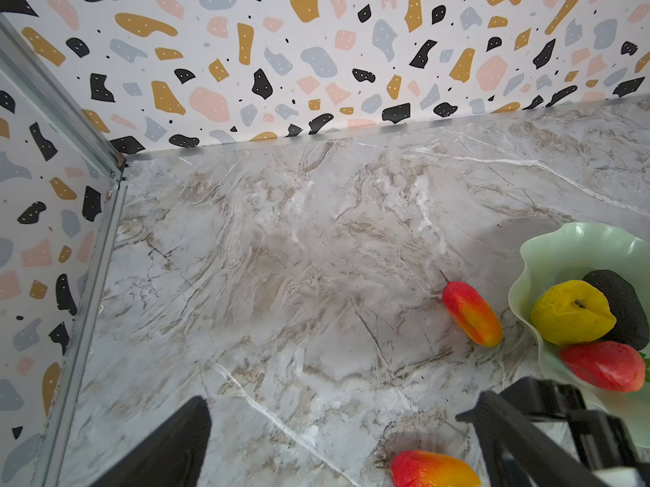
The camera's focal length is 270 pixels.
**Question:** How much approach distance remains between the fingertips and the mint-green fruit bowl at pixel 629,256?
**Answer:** 24.1 centimeters

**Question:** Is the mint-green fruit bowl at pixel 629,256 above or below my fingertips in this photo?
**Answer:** above

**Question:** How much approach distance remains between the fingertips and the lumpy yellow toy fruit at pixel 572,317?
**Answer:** 16.9 centimeters

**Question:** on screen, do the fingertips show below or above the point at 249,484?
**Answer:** above

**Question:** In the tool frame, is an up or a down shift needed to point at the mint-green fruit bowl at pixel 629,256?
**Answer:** down

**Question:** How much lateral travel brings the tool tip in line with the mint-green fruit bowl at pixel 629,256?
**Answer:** right by 36.8 centimeters

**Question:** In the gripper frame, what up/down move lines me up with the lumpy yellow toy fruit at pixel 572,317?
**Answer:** down by 10.1 centimeters

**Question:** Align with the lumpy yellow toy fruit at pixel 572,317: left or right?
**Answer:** right

